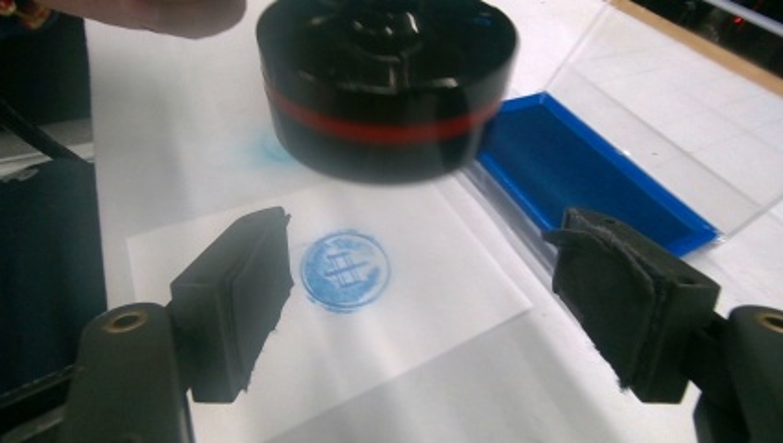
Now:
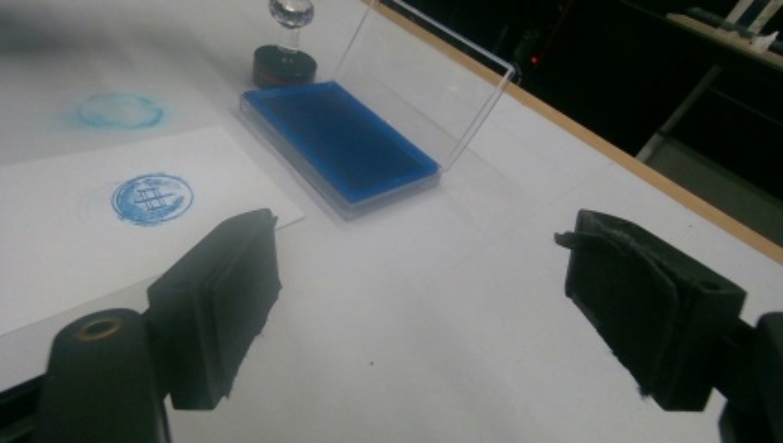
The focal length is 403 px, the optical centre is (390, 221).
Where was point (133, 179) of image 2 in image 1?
[322, 239]
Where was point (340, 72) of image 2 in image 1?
[555, 80]
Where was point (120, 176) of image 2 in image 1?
[308, 233]
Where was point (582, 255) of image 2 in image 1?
on the gripper
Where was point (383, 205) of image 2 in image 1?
hidden
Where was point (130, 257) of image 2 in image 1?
[324, 363]
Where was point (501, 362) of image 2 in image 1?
out of view
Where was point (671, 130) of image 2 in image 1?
out of view
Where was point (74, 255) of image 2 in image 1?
[264, 355]
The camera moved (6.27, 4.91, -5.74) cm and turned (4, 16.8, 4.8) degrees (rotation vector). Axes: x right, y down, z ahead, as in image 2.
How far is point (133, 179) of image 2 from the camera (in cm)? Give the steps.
In image 1: (322, 239)
Lens distortion: small
Without the rotation = (322, 239) rotated by (-4, -16.8, -4.8) degrees = (193, 282)
Parallax in y = 282 - 179 = 103 px
Pixels from centre = 282 - 221 = 61 px
Depth = (focal length * move down - pixels from centre * move ahead) / parallax = (403 * 4.91 - 61 * (-5.74)) / 103 = (1978.73 - (-350.14)) / 103 = 2328.87 / 103 = 22.6 cm
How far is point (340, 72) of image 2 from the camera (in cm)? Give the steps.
In image 1: (555, 80)
Lens distortion: small
Without the rotation = (555, 80) rotated by (-4, -16.8, -4.8) degrees = (417, 112)
Parallax in x = 417 - 340 = 77 px
Pixels from centre = 417 - 390 = 27 px
Depth = (focal length * move right - pixels from centre * move ahead) / parallax = (403 * 6.27 - 27 * (-5.74)) / 77 = (2526.81 - (-154.98)) / 77 = 2681.79 / 77 = 34.8 cm
